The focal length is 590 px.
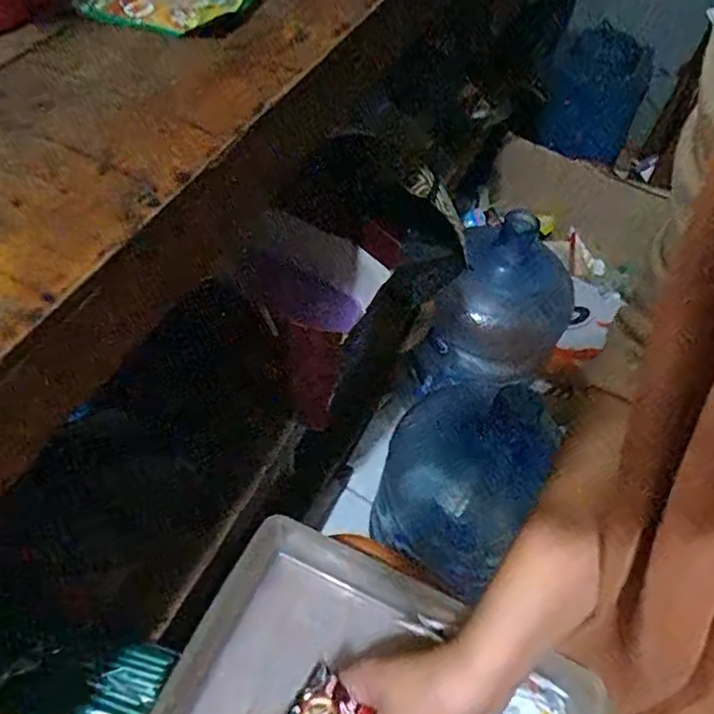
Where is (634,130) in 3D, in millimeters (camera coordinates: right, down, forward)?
(703, -573, 1500)

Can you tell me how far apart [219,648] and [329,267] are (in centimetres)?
37.6

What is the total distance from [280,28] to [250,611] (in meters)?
0.433

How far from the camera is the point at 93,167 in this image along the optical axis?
27.9 cm

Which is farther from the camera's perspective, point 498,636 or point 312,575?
point 312,575

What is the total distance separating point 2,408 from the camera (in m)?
0.236

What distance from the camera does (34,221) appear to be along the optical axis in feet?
0.863

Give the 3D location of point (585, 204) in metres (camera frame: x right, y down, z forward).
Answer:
(0.569, -0.379, 1.477)

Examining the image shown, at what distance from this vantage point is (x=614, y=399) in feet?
1.107

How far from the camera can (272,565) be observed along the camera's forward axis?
49.6cm

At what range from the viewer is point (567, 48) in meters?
1.362

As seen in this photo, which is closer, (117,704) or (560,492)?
(560,492)

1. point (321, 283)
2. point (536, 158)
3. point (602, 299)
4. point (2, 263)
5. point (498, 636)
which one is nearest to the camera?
point (2, 263)

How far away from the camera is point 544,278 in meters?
1.003

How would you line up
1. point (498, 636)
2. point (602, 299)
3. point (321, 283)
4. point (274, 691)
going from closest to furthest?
point (498, 636) < point (274, 691) < point (321, 283) < point (602, 299)

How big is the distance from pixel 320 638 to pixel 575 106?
1.370m

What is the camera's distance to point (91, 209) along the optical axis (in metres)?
0.269

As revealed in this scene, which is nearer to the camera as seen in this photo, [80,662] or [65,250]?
[65,250]

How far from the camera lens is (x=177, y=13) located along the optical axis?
361 millimetres

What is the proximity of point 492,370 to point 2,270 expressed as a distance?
0.866 meters

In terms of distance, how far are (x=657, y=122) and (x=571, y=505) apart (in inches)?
59.05

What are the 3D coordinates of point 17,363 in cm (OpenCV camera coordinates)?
(-13.4, 0.2, 23.3)

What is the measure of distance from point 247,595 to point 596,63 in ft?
4.711
